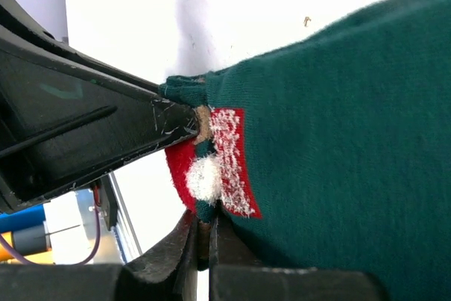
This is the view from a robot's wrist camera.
gap fingertips the dark green fabric sock: 9.1cm
